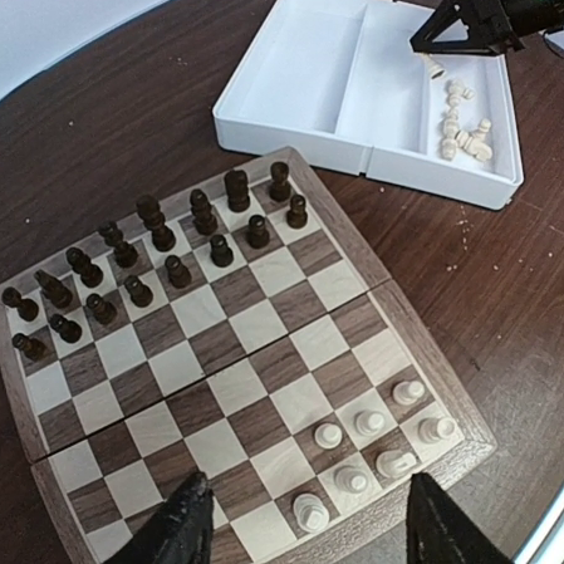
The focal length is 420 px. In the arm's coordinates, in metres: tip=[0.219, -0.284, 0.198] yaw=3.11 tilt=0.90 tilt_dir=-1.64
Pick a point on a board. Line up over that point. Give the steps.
Board: pixel (215, 378)
Where the gripper would land: (297, 482)
Offset right in the picture ≈ -0.054 m
Offset up in the picture ≈ 0.064 m
Picture right, in the arm's axes = (cos(yaw), sin(yaw)) = (cos(3.11), sin(3.11)) = (-1.000, 0.032)
Picture up, in the arm's axes = (-sin(yaw), cos(yaw)) = (-0.032, -1.000)
Move = offset right × picture right + offset up × picture up = -0.054 × (-1.000, 0.032) + 0.064 × (-0.032, -1.000) = (0.052, -0.066) m
Goal = tip + move = (0.219, -0.284) + (0.052, -0.066) = (0.271, -0.350) m
Length of the move = √(0.052² + (-0.066)²) = 0.084 m
Lined up before the move (within 0.02 m)? 0.084 ≥ 0.02, so no
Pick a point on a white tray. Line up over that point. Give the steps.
White tray: pixel (329, 83)
Where the gripper would land: (297, 482)
Offset right in the picture ≈ 0.025 m
Offset up in the picture ≈ 0.373 m
Picture right, in the arm's axes = (cos(yaw), sin(yaw)) = (cos(3.11), sin(3.11)) = (-1.000, 0.032)
Picture up, in the arm's axes = (-sin(yaw), cos(yaw)) = (-0.032, -1.000)
Move = offset right × picture right + offset up × picture up = 0.025 × (-1.000, 0.032) + 0.373 × (-0.032, -1.000) = (-0.037, -0.372) m
Goal = tip + move = (0.219, -0.284) + (-0.037, -0.372) = (0.182, -0.656) m
Length of the move = √((-0.037)² + (-0.372)²) = 0.374 m
Lined up before the move (within 0.02 m)? 0.374 ≥ 0.02, so no
